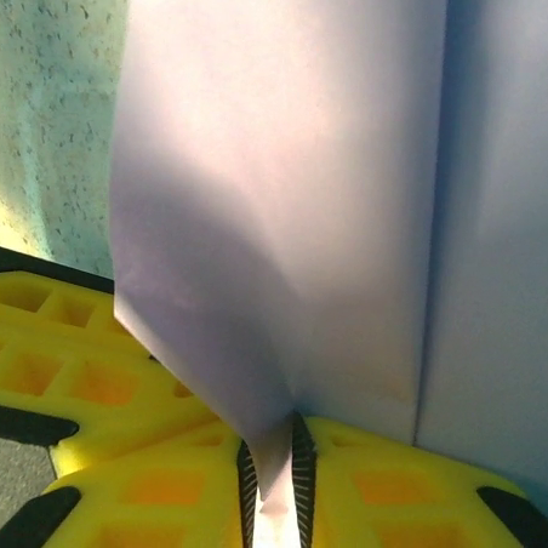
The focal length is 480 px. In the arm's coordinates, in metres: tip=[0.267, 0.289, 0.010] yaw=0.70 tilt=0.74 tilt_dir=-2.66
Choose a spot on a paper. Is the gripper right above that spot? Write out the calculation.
Paper: at (280, 93)
Spot straight below the gripper: (276, 438)
Gap right in the image: about 0.006 m
Gap up in the image: about 0.064 m
Image right, in the arm's axes = (cos(yaw), sin(yaw)) = (cos(0.70), sin(0.70)) = (0.765, 0.644)
Image up, in the arm's axes = (-sin(yaw), cos(yaw)) = (-0.644, 0.765)
Move = gap right * image right + gap up * image up = 0.006 * (0.765, 0.644) + 0.064 * (-0.644, 0.765) = (-0.037, 0.053) m
Target = tip + move = (0.267, 0.289) + (-0.037, 0.053) = (0.230, 0.342) m
Length of the move = sqrt((-0.037)^2 + 0.053^2) = 0.065 m
Lined up (within 0.02 m)? 0.065 >= 0.02, so no
